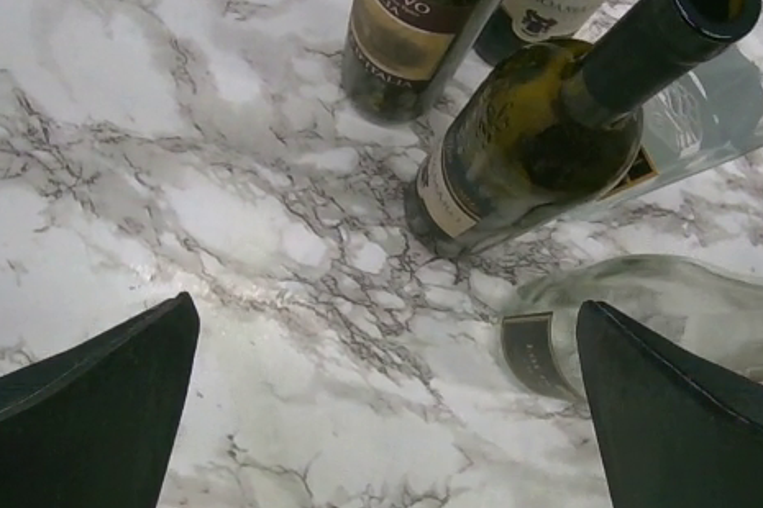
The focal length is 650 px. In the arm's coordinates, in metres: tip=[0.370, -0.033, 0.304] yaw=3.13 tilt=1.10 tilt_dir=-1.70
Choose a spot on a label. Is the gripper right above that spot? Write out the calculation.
Label: at (401, 33)
Where the gripper would land: (312, 352)
Gap right in the image ≈ 0.032 m
Gap up in the image ≈ 0.157 m
Image right, in the arm's axes = (cos(yaw), sin(yaw)) = (cos(3.13), sin(3.13)) = (-1.000, 0.012)
Image up, in the arm's axes = (-sin(yaw), cos(yaw)) = (-0.012, -1.000)
Move = gap right × image right + gap up × image up = 0.032 × (-1.000, 0.012) + 0.157 × (-0.012, -1.000) = (-0.034, -0.157) m
Target = tip + move = (0.370, -0.033) + (-0.034, -0.157) = (0.336, -0.190) m
Length of the move = √((-0.034)² + (-0.157)²) = 0.161 m
Lined up (within 0.02 m)? 0.161 ≥ 0.02, so no
